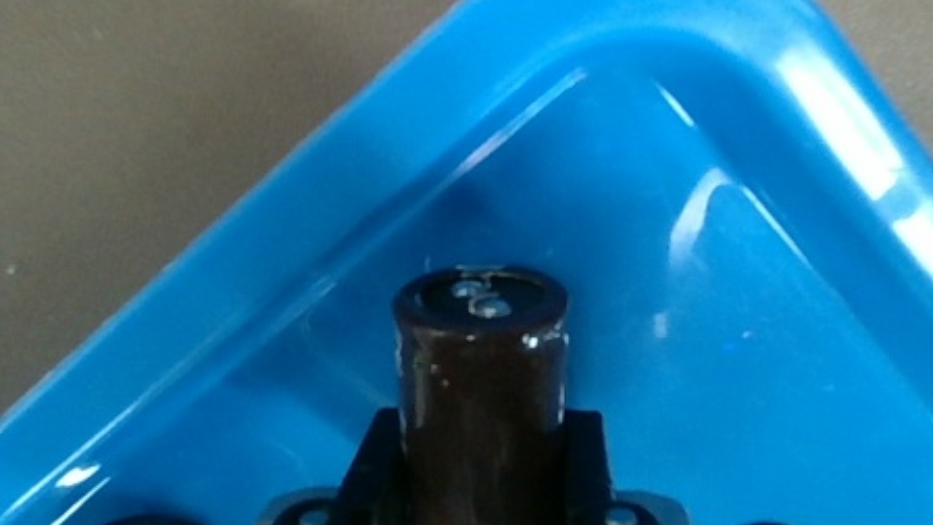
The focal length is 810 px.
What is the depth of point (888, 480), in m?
0.170
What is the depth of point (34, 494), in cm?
13.5
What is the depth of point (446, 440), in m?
0.130
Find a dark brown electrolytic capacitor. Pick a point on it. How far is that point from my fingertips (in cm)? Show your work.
Where the fingertips would meet: pixel (487, 485), depth: about 16.4 cm
Dark brown electrolytic capacitor: pixel (482, 342), depth: about 12.3 cm
Ahead = object depth - fingertip depth = 12.3 - 16.4 = -4.1 cm
Right of the fingertips: about 0.2 cm
Down from the fingertips: about -3.7 cm
Straight-line distance = sqrt(ahead^2 + right^2 + down^2) = sqrt((-4.1)^2 + 0.2^2 + (-3.7)^2) = 5.5 cm
